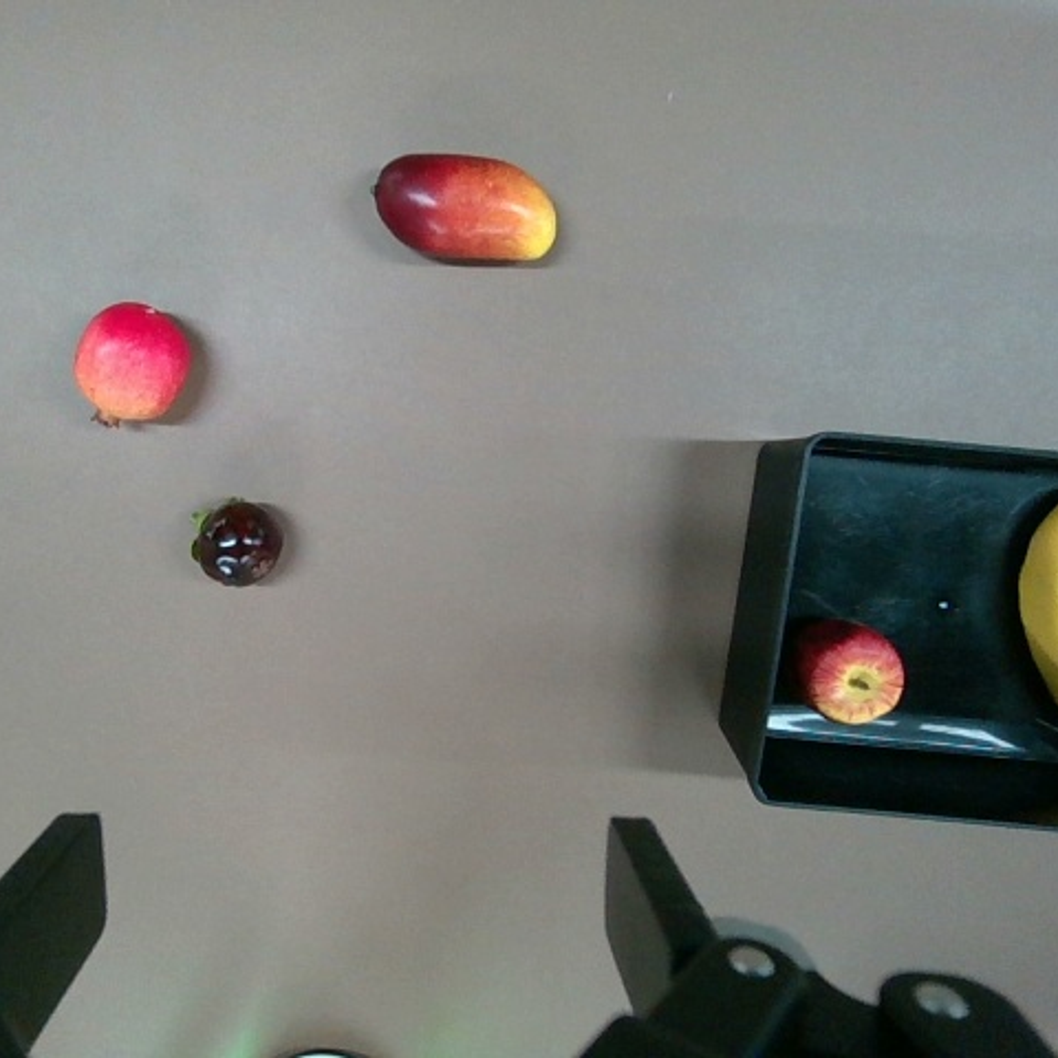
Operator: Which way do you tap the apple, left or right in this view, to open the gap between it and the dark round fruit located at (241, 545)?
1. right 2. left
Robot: 1
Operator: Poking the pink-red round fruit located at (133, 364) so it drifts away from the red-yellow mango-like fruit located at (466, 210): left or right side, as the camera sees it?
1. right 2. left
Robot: 1
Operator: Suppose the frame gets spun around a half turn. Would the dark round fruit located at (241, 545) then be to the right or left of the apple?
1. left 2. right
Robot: 2
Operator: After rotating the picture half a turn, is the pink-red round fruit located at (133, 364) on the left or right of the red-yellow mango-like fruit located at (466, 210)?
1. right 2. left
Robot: 1
